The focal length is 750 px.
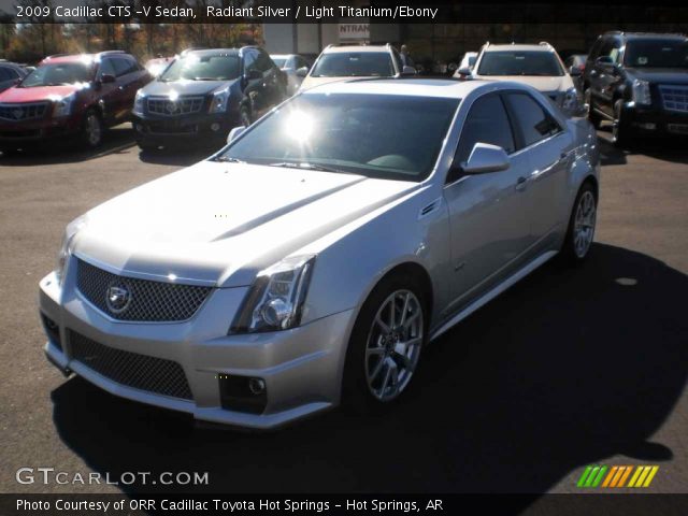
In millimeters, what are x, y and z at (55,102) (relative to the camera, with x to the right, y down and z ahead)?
(-5270, -2836, 13750)

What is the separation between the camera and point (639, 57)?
14008 millimetres

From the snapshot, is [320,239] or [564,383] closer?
[320,239]

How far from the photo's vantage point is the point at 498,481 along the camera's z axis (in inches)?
130

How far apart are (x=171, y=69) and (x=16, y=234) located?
766cm

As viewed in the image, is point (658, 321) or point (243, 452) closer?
point (243, 452)

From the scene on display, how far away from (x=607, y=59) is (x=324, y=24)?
92.5ft

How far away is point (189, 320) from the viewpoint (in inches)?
131

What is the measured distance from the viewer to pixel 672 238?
7.33m

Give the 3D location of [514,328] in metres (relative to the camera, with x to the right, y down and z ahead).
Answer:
(1.15, 0.48, 5.09)

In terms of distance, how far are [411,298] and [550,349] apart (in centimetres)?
125

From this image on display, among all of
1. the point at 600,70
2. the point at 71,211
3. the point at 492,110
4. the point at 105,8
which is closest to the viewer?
the point at 492,110

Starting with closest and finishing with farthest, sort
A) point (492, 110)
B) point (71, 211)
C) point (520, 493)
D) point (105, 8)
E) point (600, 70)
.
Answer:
1. point (520, 493)
2. point (492, 110)
3. point (71, 211)
4. point (600, 70)
5. point (105, 8)

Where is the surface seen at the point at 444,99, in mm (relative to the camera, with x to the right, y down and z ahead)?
(658, -1038, 4930)

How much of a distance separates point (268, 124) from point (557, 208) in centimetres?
229

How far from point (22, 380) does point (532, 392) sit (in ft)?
9.45

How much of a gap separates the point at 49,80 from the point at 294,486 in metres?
13.5

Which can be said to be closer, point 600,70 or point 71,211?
point 71,211

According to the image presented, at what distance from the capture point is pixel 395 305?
3.88m

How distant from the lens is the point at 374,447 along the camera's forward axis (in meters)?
3.59

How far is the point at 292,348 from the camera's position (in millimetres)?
3316

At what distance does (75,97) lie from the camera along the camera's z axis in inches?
556

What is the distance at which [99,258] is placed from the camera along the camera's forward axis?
3684 mm
